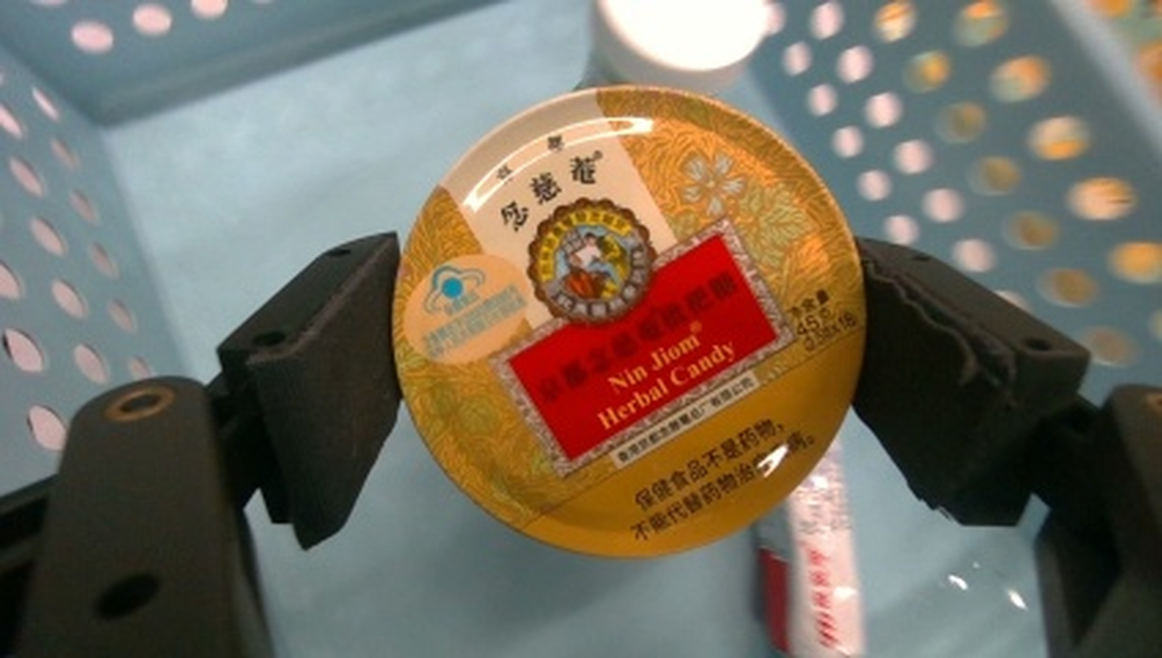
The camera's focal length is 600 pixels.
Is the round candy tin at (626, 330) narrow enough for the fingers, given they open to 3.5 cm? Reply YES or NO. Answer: NO
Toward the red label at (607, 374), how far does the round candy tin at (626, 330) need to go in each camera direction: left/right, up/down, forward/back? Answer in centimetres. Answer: left: 0.3, down: 0.6 and forward: 0.0
